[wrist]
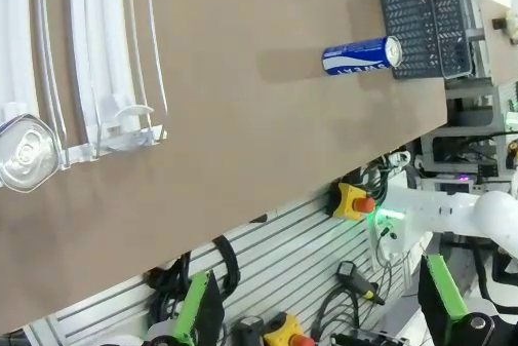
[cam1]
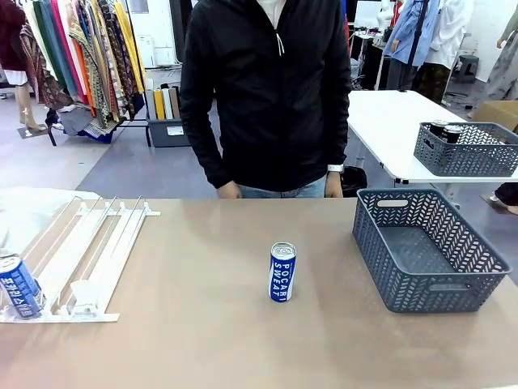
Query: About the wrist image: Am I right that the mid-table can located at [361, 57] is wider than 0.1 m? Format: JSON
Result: {"estimate": false}
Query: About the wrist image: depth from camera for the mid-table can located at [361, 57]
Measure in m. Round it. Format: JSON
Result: {"estimate_m": 0.59}
